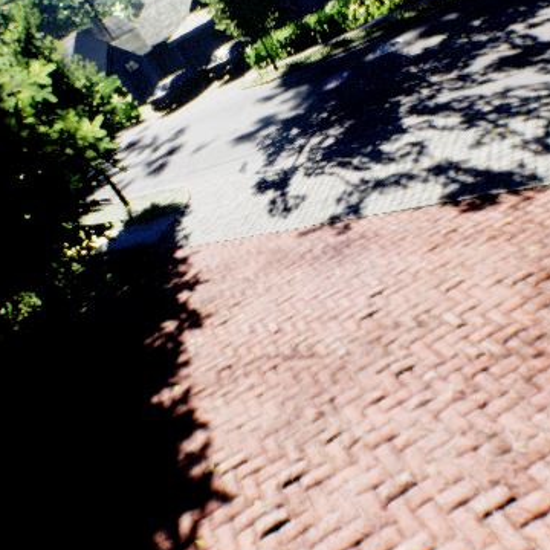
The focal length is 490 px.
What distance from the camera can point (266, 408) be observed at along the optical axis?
18.7 feet

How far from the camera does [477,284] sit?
5738mm

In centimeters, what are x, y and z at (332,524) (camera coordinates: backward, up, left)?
(-422, -193, -46)

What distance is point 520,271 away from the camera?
18.3 feet

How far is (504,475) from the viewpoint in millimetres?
3860

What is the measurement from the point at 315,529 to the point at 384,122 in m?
9.31

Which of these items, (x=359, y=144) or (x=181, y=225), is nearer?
(x=359, y=144)

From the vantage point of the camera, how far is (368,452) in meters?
4.59

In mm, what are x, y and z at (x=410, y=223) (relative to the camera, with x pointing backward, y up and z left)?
(-7666, 852, -2155)

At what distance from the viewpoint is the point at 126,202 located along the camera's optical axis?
53.9 ft

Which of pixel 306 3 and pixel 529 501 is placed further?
pixel 306 3

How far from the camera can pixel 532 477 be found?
3.76m

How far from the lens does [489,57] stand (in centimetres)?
1112

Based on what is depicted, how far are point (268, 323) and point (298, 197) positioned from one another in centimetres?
403

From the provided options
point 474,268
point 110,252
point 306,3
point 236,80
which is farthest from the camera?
point 306,3

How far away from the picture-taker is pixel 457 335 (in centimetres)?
524

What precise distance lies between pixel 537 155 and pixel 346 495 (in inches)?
230

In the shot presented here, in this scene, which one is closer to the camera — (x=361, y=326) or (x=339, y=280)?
(x=361, y=326)

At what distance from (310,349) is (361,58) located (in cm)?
1416

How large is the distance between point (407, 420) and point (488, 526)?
114 cm

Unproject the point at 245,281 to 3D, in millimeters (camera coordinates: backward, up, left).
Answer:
(-8607, -57, 505)

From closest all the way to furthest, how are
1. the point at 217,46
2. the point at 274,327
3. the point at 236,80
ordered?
the point at 274,327 < the point at 236,80 < the point at 217,46

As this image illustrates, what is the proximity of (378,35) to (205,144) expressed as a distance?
8040mm
